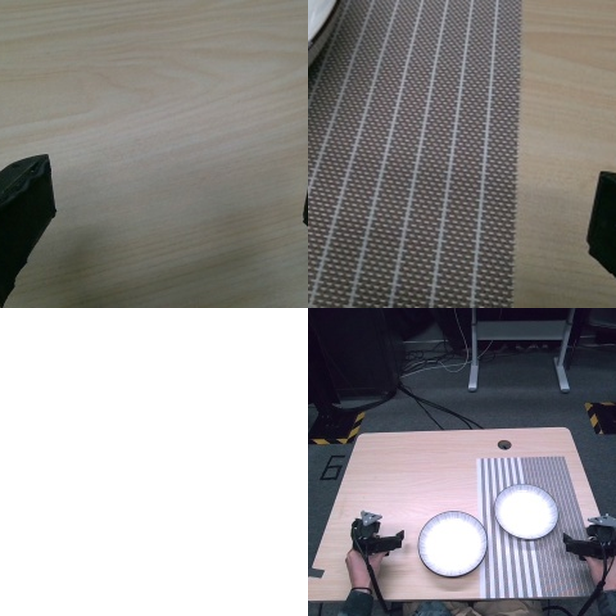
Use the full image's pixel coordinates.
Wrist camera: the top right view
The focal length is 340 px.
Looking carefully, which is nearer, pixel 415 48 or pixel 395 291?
pixel 395 291

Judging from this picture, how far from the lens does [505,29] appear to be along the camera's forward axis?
0.175 meters

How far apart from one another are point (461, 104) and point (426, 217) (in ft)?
0.173

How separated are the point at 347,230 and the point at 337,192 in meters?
0.015

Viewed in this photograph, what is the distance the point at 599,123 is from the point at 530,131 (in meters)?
0.029

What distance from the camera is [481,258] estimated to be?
0.390ft

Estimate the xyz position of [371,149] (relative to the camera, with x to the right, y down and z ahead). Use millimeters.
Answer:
(-36, -2, 132)

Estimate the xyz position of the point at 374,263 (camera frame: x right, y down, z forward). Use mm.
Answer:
(-29, 37, 112)

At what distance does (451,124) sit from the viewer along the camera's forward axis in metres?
0.143

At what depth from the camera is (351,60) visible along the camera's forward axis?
15.3 centimetres

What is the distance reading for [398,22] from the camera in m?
0.169

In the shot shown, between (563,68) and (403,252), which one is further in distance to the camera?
(563,68)

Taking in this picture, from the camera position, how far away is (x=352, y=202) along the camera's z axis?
0.397 feet

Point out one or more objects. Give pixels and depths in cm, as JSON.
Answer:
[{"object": "placemat", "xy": [407, 127], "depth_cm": 14.0}]

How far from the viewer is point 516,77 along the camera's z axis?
16.1cm

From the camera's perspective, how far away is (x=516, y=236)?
0.408ft

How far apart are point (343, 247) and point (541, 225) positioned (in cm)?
7.0

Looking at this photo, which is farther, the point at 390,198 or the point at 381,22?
the point at 381,22
